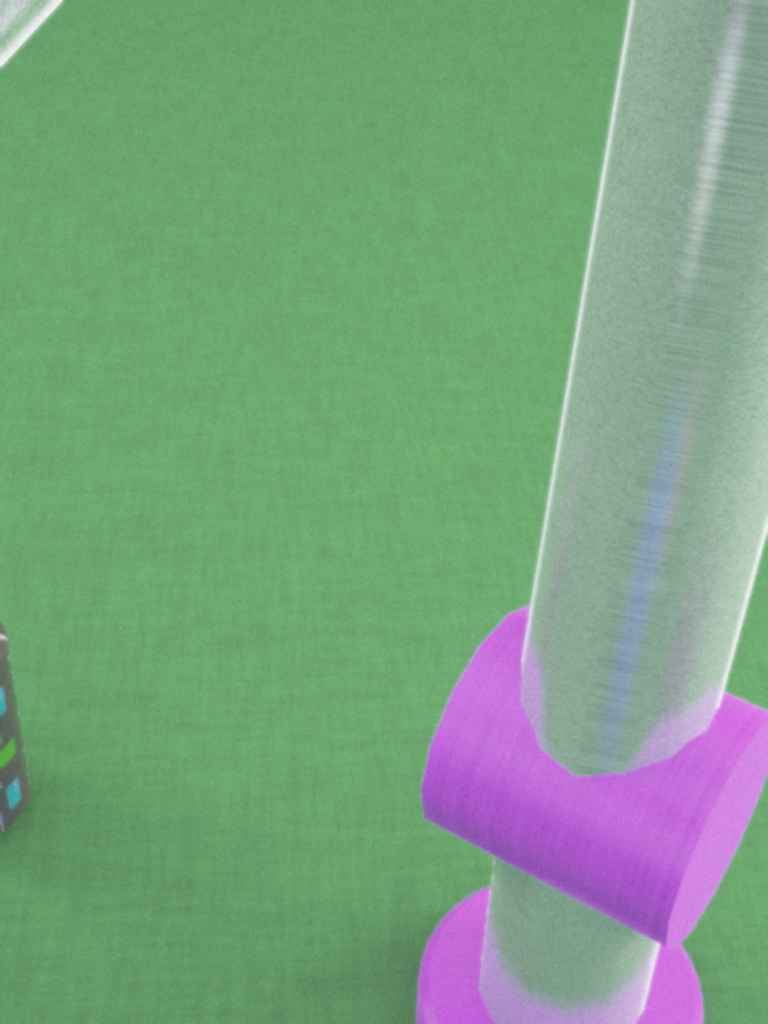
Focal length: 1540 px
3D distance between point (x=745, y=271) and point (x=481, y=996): 0.37 metres
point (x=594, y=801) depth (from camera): 0.54 metres
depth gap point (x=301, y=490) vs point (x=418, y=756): 0.18 metres
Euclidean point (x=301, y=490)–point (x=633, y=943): 0.46 metres
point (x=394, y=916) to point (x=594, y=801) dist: 0.23 metres
